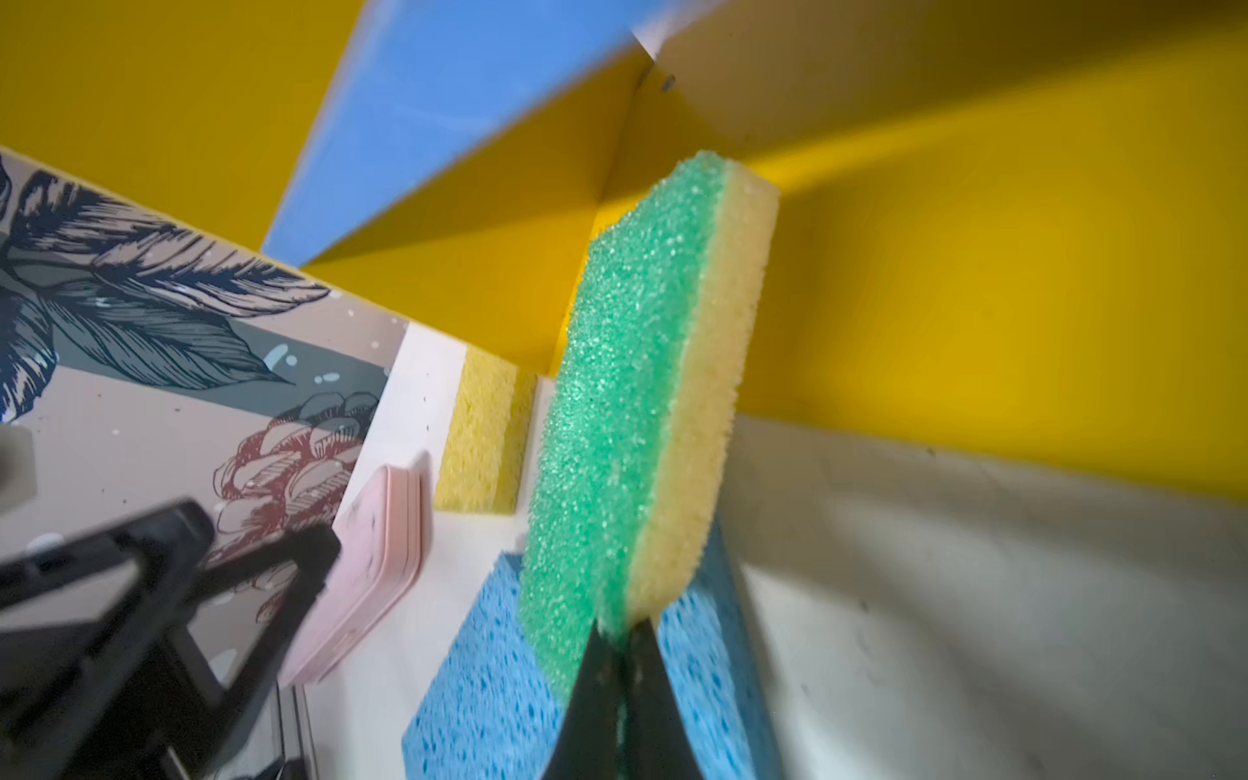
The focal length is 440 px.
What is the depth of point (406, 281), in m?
0.20
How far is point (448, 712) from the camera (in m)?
0.22
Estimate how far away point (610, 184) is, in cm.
25.7
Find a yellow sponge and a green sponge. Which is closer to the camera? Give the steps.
Yellow sponge: at (483, 459), depth ≈ 26.2 cm
Green sponge: at (704, 239), depth ≈ 9.0 cm
Comparison: 9.0 < 26.2
Closer to the camera: green sponge
